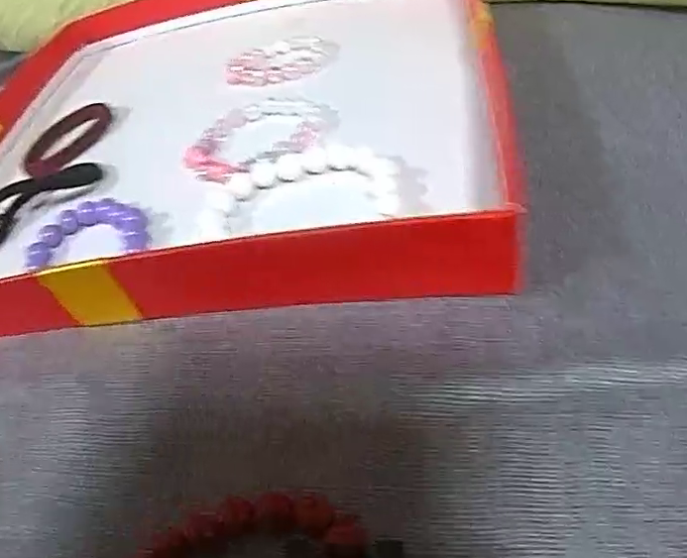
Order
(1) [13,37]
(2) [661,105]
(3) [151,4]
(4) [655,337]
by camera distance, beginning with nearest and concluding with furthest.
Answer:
(4) [655,337] < (2) [661,105] < (3) [151,4] < (1) [13,37]

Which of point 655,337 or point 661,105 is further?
point 661,105

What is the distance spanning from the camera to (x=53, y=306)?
187 mm

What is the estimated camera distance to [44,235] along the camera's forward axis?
0.736 ft

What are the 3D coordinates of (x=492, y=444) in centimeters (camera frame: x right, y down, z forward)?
(3.6, 3.9, 13.9)

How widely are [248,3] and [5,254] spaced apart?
22.8cm

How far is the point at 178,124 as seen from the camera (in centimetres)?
27.2

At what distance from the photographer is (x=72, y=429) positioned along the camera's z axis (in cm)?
16.4

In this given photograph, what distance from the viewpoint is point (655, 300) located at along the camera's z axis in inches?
6.43

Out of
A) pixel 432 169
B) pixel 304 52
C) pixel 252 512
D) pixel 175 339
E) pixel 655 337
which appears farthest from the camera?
pixel 304 52

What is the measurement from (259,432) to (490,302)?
7.4 cm

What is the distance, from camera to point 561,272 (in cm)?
17.6

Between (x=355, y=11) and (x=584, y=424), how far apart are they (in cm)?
28.0

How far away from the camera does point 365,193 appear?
0.678 ft

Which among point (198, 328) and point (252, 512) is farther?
point (198, 328)

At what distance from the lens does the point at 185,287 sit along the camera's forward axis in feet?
0.585

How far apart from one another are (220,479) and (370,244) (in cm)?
7.2

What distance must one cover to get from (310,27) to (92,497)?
0.274 metres

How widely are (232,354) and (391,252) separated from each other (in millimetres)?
54

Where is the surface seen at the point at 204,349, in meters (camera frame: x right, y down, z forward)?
(-0.041, 0.020, 0.177)

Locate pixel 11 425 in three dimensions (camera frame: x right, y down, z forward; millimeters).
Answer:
(-107, 43, 170)

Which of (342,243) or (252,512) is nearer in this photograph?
(252,512)

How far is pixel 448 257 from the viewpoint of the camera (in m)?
0.163
